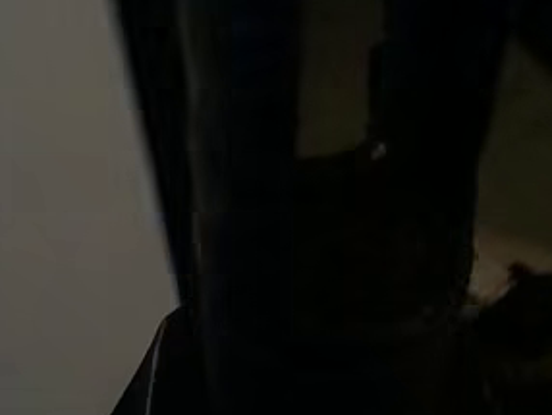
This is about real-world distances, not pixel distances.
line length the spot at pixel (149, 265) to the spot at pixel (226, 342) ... 51.1 centimetres.
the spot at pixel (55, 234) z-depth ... 52.9 centimetres.
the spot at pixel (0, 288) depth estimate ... 54.3 centimetres.
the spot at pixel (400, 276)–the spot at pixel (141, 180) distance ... 47.0 centimetres.
